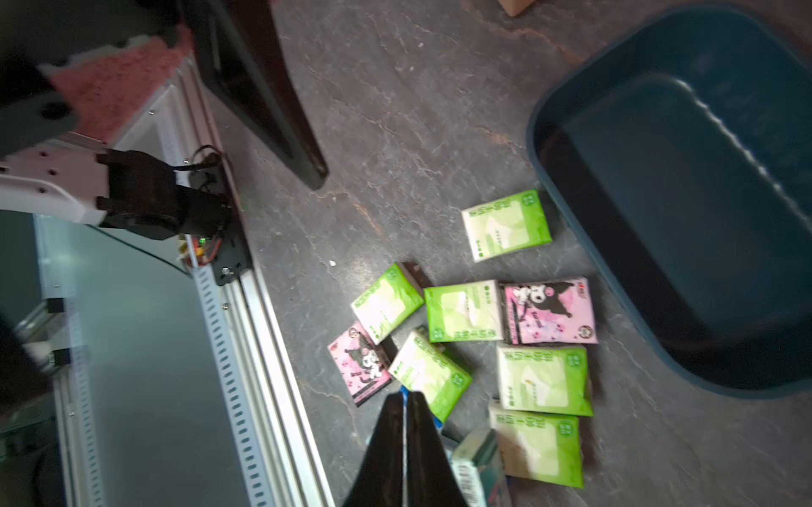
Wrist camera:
From the jaws, how far left or right is the pink case near (548,307)?
13 centimetres to the right.
